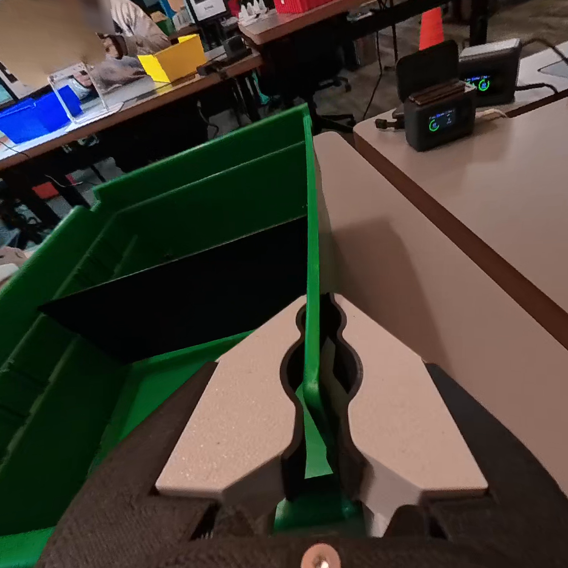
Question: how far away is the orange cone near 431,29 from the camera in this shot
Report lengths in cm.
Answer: About 274.6 cm.

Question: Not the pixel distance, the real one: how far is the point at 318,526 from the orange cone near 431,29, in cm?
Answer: Around 348.0 cm, point to point.

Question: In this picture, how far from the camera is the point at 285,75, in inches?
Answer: 71.0 in or so.

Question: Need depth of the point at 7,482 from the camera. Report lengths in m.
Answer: The depth is 0.189 m.

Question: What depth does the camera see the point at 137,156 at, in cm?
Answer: Its depth is about 173.1 cm.

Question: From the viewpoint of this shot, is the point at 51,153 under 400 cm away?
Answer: Yes

